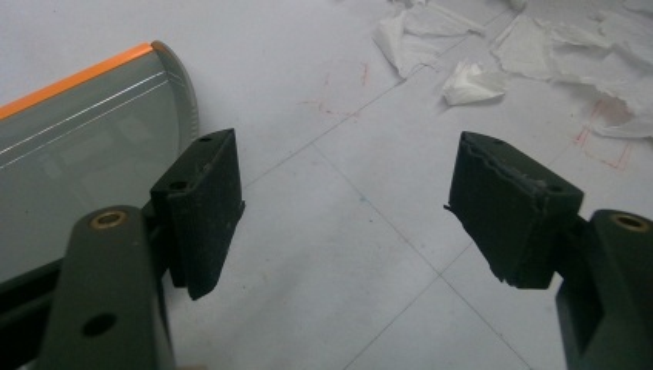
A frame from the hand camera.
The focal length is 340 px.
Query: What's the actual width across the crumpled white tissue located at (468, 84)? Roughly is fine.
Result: To fit around the crumpled white tissue located at (468, 84), the fingers should spread 3 cm.
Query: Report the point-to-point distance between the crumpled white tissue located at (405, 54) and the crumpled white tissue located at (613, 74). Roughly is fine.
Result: The crumpled white tissue located at (405, 54) and the crumpled white tissue located at (613, 74) are 13 cm apart.
